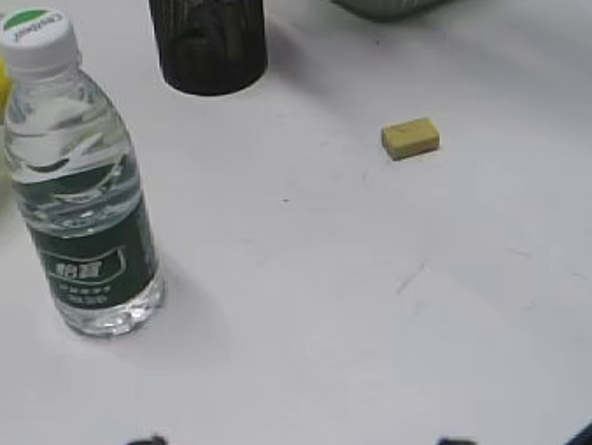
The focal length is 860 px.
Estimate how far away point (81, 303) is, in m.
0.433
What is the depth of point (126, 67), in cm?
62.6
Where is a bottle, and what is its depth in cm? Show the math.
Pixel: (70, 151)
Edge pixels: (15, 185), (134, 158)
Span in pixels = √((134 - 15)² + (185 - 158)²) = 122 px
Physical span ≈ 5.4 cm
Distance from the camera = focal length · physical span / span in pixels = 860 · 5.4 / 122 = 38.1 cm
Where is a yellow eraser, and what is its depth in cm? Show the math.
Pixel: (408, 139)
Edge pixels: (385, 145), (436, 132)
Span in pixels = √((436 - 385)² + (145 - 132)²) = 53 px
Physical span ≈ 3.3 cm
Distance from the camera = focal length · physical span / span in pixels = 860 · 3.3 / 53 = 53.5 cm
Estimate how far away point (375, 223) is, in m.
0.502
